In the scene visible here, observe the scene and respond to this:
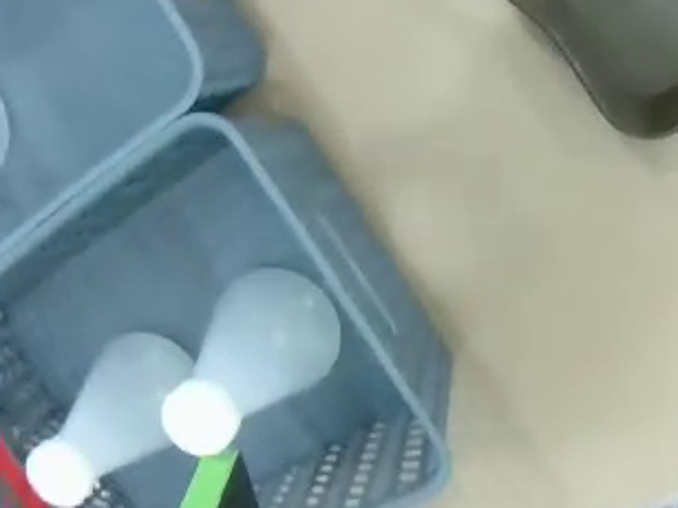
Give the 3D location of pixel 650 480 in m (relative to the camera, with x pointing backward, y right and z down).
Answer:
(-0.498, 0.207, 0.154)

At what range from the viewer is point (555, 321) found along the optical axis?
48.6 centimetres

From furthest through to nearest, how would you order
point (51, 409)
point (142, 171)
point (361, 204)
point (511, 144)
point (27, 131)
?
1. point (51, 409)
2. point (27, 131)
3. point (361, 204)
4. point (511, 144)
5. point (142, 171)

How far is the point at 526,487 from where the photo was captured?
0.521 m

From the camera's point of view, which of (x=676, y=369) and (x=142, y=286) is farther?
(x=142, y=286)

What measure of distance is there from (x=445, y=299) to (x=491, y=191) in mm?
75

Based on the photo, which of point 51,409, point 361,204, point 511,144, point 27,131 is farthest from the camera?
point 51,409

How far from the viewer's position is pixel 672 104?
417 millimetres

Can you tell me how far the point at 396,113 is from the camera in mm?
476

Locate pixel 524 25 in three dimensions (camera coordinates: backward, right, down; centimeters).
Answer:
(-44.3, 10.6, -13.2)

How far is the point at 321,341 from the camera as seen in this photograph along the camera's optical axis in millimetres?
490

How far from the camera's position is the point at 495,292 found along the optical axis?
0.491 meters

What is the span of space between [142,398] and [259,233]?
5.13 inches

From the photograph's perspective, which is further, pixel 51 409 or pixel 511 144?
pixel 51 409

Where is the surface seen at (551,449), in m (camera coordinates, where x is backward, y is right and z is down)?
(-0.509, 0.139, 0.130)

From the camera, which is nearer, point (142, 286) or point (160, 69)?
point (160, 69)

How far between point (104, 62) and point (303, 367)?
0.774 feet

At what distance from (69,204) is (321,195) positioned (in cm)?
13.8

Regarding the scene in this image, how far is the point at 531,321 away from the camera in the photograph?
489 mm

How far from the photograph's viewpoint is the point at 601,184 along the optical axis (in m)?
0.456

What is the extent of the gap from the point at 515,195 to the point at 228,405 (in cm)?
20.9

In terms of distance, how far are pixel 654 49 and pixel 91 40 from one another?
0.354 m

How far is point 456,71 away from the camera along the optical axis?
460mm
